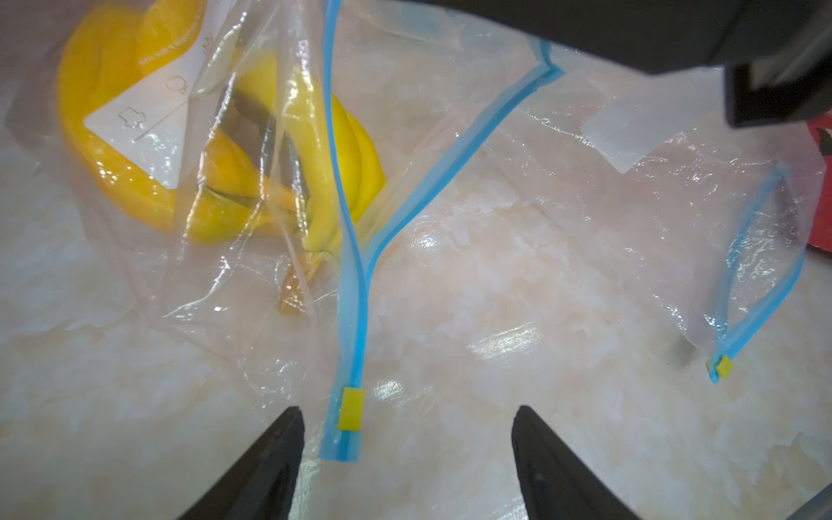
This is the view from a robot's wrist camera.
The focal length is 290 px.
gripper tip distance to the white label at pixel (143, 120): 156 millimeters
